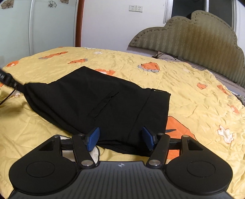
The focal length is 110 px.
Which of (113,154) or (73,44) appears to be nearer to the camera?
(113,154)

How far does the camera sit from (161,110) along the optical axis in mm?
193

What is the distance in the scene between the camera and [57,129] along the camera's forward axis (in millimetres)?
156

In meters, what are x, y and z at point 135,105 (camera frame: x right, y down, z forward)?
(0.021, 0.001, 0.190)

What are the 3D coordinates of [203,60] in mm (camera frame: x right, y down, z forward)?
(1003, -551, 1096)

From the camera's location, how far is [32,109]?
173 mm

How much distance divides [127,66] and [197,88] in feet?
0.97

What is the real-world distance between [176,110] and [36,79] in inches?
16.42

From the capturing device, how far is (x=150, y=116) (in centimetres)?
16.8

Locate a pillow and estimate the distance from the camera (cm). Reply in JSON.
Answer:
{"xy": [165, 56], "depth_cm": 104.3}

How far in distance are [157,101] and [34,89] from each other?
0.802ft

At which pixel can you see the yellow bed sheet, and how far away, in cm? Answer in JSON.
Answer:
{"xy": [191, 86], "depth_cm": 38.4}

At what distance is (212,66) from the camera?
3.598 feet

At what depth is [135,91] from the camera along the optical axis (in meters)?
0.23

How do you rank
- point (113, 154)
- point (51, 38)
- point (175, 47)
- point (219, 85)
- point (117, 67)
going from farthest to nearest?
point (175, 47)
point (51, 38)
point (219, 85)
point (117, 67)
point (113, 154)

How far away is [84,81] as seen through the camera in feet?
0.80

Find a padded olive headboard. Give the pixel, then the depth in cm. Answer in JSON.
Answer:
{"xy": [191, 35], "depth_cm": 98.5}

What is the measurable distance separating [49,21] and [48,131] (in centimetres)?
126.1

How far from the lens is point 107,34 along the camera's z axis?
124.1 cm

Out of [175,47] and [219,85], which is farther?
[175,47]
